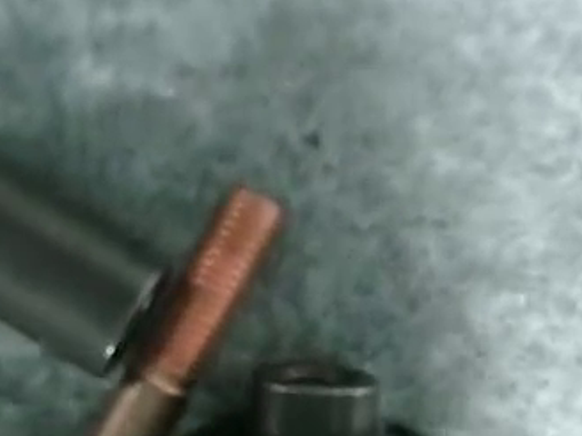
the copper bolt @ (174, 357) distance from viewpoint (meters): 0.11
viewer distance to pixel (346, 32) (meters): 0.12
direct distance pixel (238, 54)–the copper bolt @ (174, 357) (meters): 0.04
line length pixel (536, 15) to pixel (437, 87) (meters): 0.02
